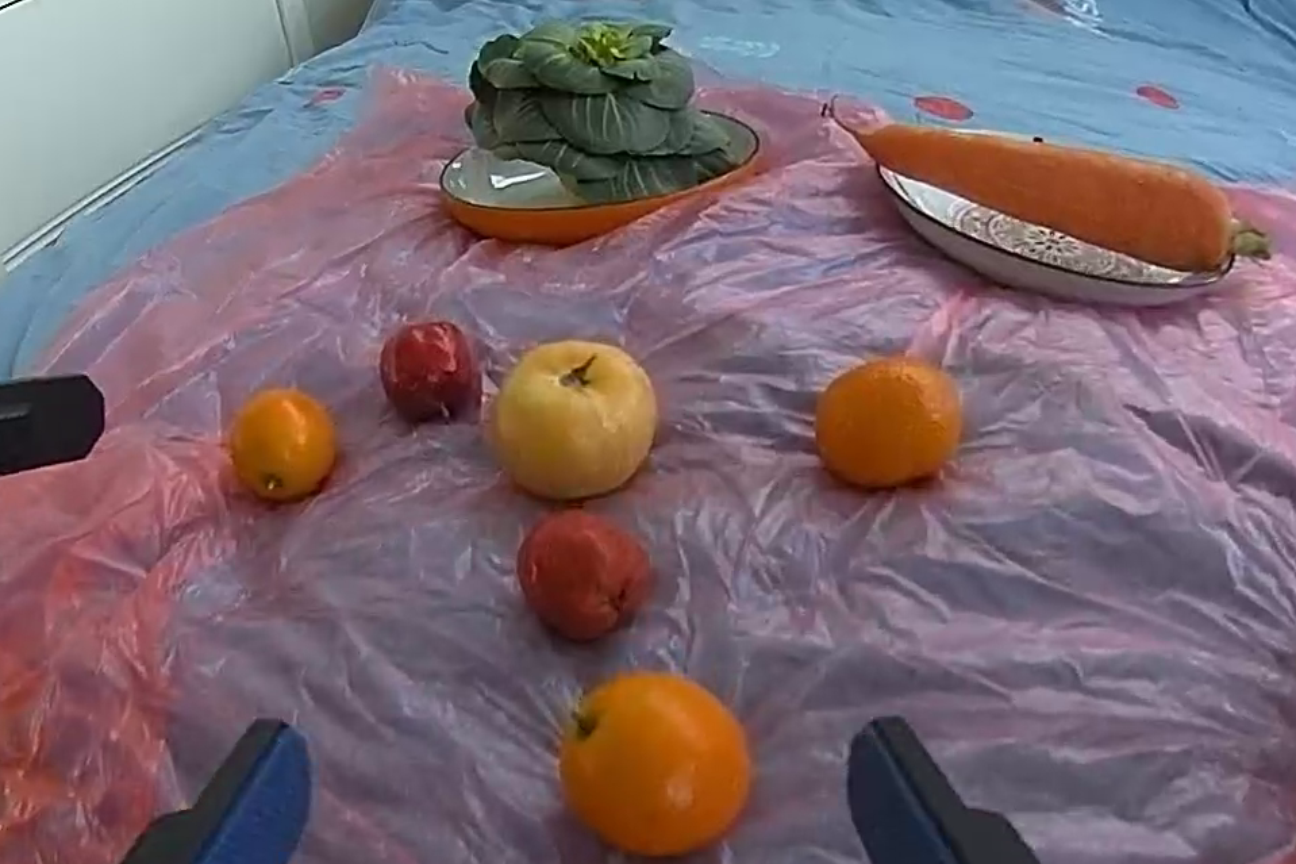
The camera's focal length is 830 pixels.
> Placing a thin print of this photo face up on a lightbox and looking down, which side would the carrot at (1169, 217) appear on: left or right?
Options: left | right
right
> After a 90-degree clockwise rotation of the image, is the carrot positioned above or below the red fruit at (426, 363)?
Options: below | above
below
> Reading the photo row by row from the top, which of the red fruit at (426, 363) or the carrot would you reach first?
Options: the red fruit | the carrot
the carrot
